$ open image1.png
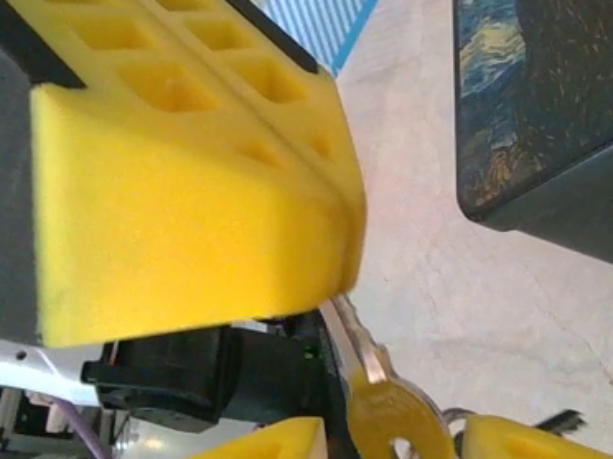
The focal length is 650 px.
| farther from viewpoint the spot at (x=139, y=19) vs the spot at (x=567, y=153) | spot at (x=567, y=153) |
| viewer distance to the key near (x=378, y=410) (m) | 0.09 |
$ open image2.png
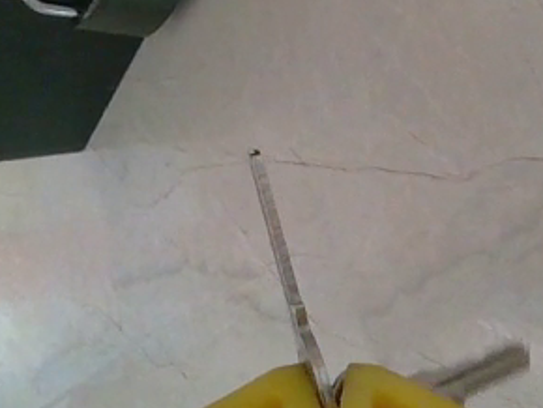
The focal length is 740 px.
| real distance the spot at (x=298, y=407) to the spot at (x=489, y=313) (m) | 0.10 |
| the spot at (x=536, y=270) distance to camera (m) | 0.16 |
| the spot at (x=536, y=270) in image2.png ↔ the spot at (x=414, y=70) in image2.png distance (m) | 0.06 |
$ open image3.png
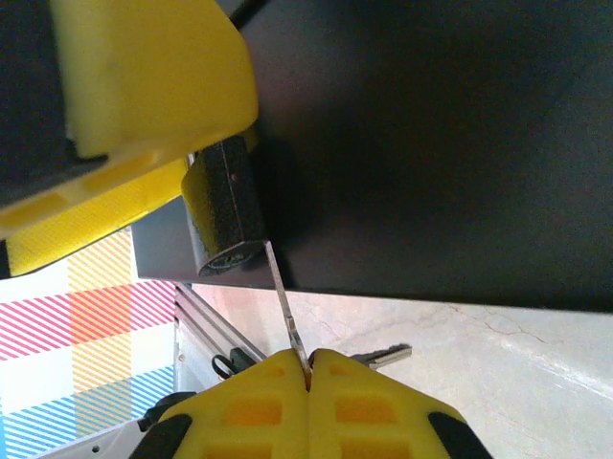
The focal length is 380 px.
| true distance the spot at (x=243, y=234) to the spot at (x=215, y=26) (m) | 0.05 |
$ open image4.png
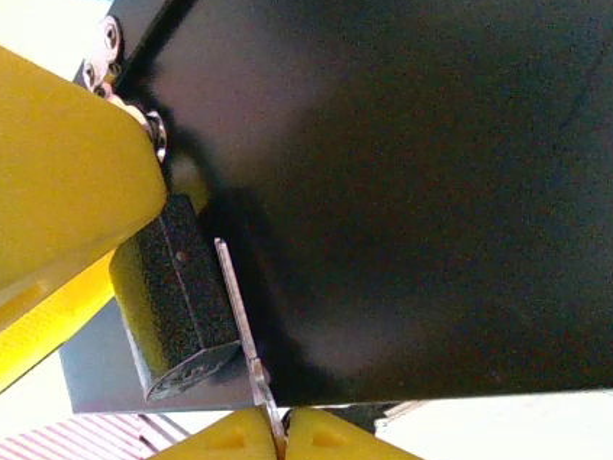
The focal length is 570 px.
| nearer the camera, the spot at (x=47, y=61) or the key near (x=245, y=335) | key near (x=245, y=335) |
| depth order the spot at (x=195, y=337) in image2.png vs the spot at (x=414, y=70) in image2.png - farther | spot at (x=195, y=337) in image2.png |
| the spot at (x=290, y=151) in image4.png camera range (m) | 0.08 |
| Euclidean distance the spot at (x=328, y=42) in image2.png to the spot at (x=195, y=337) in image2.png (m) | 0.13 |
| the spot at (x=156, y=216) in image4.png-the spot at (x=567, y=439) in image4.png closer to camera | spot at (x=156, y=216) in image4.png |
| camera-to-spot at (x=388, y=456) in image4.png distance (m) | 0.07 |
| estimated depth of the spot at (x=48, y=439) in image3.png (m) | 0.58 |
